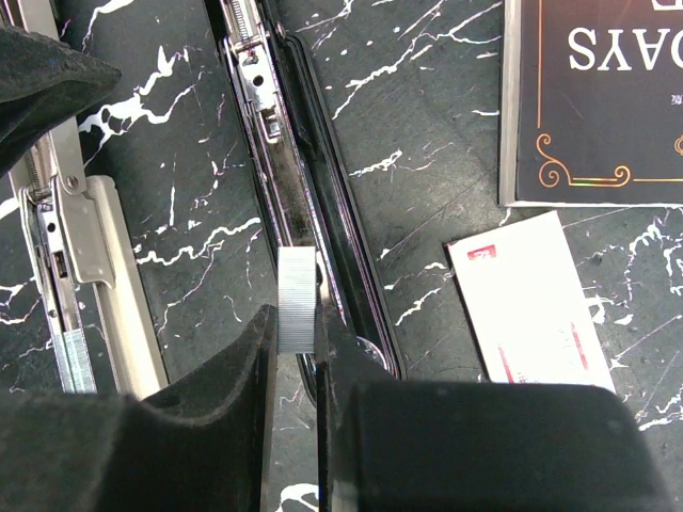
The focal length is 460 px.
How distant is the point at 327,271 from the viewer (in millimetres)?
161

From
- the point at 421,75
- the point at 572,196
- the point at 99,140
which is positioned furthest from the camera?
the point at 99,140

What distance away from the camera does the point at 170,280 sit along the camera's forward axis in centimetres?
20.1

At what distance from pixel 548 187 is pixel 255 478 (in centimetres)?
12.3

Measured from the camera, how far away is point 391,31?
0.593 ft

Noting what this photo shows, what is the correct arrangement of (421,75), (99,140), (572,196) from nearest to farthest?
(572,196)
(421,75)
(99,140)

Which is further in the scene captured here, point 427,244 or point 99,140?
point 99,140

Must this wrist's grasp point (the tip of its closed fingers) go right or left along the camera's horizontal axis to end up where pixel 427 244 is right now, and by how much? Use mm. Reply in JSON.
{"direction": "right", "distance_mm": 47}

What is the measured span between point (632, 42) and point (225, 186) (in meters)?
0.154

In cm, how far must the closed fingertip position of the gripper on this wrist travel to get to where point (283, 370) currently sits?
5.4

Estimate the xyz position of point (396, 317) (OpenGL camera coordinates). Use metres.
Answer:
(0.021, -0.024, -0.184)

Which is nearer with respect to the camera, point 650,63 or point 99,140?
point 650,63

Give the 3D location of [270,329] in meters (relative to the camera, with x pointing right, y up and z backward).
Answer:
(-0.019, -0.019, -0.121)

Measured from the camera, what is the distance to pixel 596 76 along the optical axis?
0.501 feet

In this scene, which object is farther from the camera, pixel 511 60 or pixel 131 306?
pixel 131 306

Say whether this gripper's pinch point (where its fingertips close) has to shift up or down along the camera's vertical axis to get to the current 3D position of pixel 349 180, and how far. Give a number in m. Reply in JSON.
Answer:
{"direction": "up", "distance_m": 0.049}

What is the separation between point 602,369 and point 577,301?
25mm

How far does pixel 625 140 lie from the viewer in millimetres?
154

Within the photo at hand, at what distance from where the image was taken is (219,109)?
0.637 ft

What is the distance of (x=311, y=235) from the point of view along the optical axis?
16.7cm

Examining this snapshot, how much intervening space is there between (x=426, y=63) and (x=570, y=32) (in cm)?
4.9

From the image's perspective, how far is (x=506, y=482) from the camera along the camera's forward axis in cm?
3.0

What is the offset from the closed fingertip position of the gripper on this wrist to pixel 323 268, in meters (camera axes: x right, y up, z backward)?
(0.008, 0.015, -0.012)

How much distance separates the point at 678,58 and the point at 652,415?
0.122 m

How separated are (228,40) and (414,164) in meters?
0.082

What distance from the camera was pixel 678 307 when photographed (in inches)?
6.53

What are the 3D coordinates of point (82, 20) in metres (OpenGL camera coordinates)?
(-0.118, 0.107, -0.205)
